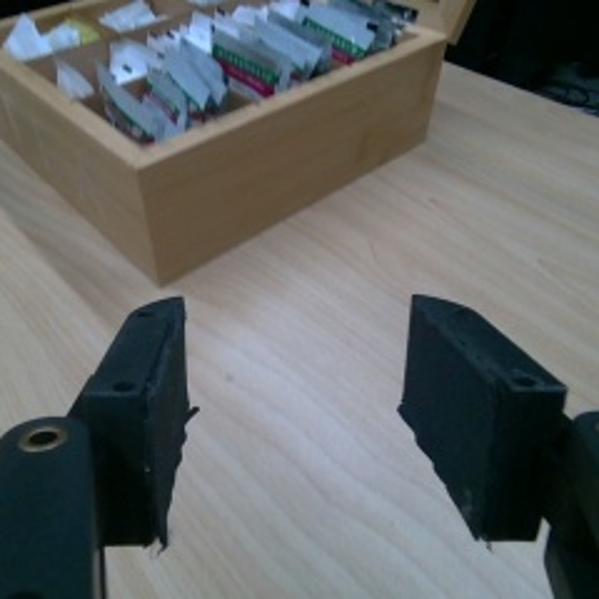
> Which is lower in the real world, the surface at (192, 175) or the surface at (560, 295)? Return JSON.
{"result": "surface at (560, 295)"}
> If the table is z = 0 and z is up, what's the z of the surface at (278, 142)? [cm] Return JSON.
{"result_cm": 5.5}
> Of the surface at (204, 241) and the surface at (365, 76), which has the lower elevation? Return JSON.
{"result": "surface at (204, 241)"}
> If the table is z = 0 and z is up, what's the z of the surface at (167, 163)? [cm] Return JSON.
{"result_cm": 7.1}
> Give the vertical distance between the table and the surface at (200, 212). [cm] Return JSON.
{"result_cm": 3.6}
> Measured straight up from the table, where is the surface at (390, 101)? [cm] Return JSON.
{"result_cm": 4.8}
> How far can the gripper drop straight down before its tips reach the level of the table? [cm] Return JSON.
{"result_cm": 11.9}
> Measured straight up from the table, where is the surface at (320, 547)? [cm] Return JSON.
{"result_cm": 0.0}
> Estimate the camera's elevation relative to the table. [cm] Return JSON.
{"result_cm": 20.5}
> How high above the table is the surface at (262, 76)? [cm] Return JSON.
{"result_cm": 7.8}
